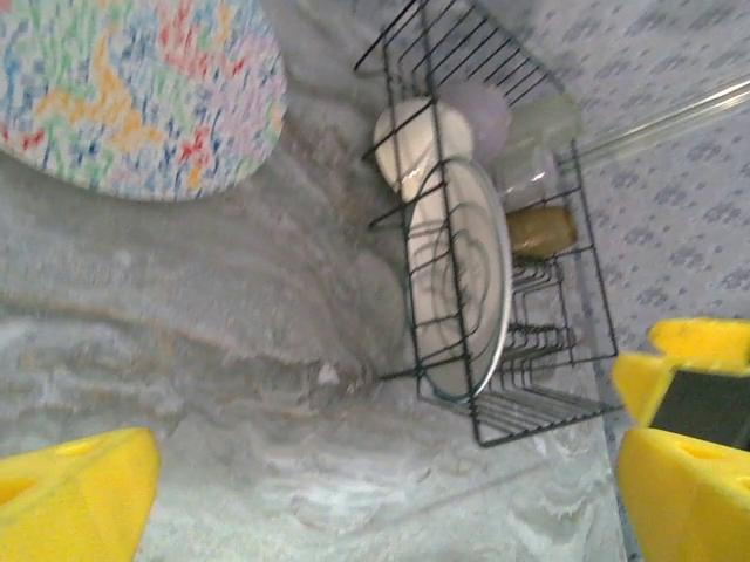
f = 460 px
Does the squiggle plate at (x=147, y=100) lie on the left-hand or right-hand side of the gripper?
Answer:
left
How far left or right should I steer the arm to line up with the white plate at (x=481, y=228) in cm?
Answer:
right by 6.9
Along the gripper's axis, how far is the white plate at (x=481, y=228) ahead of the jaws in cm? Digits only.
Answer:
25.4
From the hand camera, give the squiggle plate at (x=147, y=100)'s vertical offset from the gripper centerline. In cm, please.
Answer:
up by 4.9
